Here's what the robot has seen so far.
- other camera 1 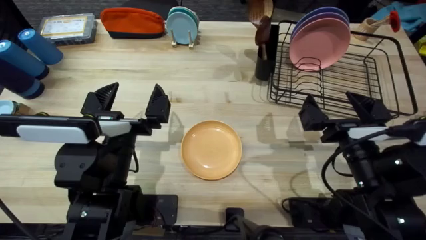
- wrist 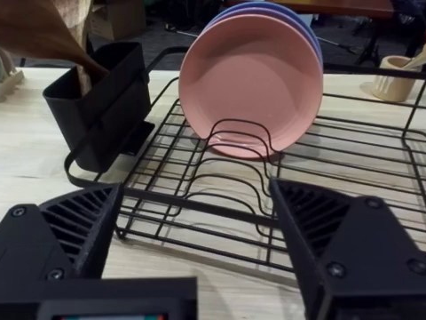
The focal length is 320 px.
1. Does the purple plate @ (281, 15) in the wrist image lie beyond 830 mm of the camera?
no
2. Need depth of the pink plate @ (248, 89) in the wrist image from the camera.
413 mm
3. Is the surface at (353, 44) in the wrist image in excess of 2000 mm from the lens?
yes
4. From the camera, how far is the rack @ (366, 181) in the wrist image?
415 mm
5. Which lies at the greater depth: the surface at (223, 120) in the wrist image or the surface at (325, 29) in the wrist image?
the surface at (325, 29) in the wrist image
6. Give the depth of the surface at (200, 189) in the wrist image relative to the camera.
393 mm
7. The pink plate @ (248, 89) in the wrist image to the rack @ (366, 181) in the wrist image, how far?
185 mm
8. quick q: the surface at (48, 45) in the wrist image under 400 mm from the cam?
yes
